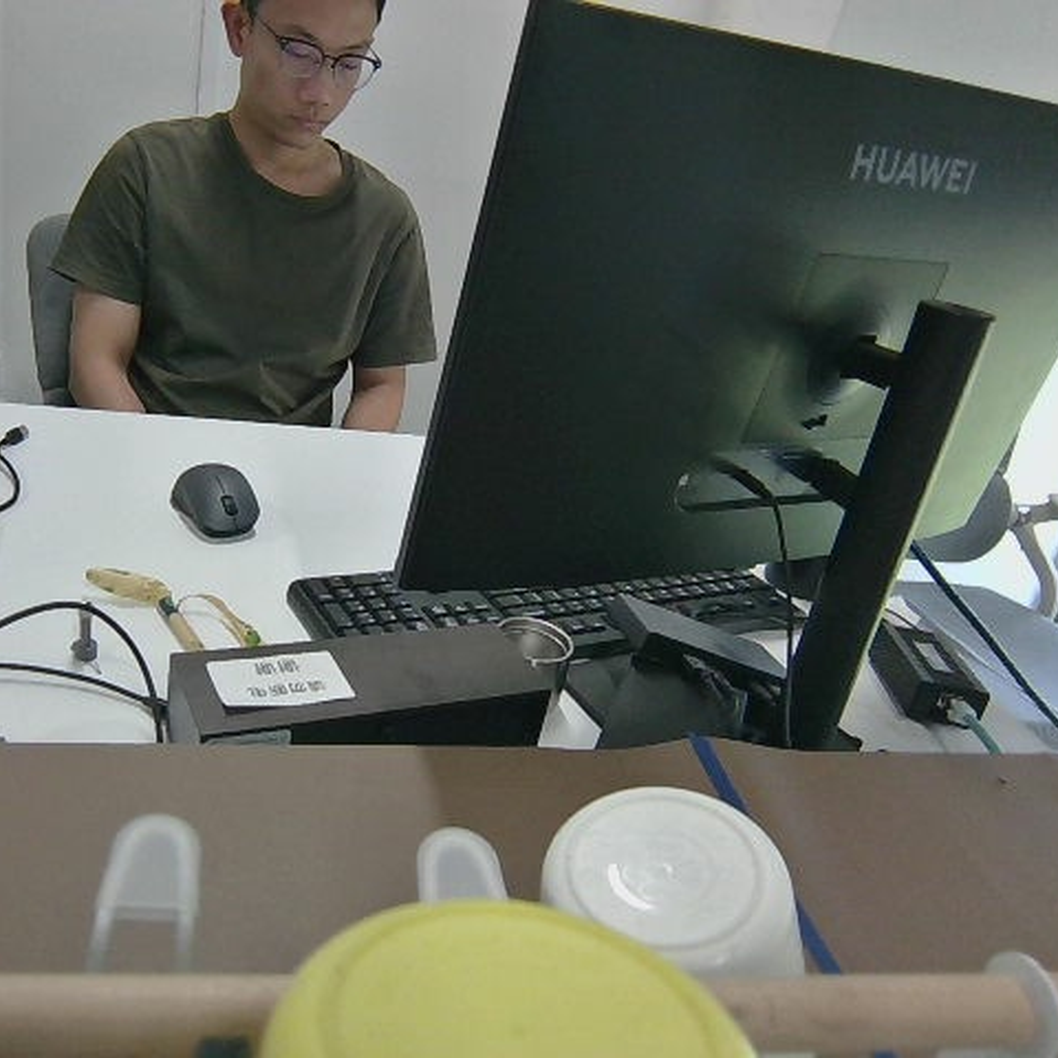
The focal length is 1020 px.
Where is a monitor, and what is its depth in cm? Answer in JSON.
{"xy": [721, 214], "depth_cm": 53.3}
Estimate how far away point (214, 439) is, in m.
1.085
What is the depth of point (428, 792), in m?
0.485
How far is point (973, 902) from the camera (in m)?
0.474
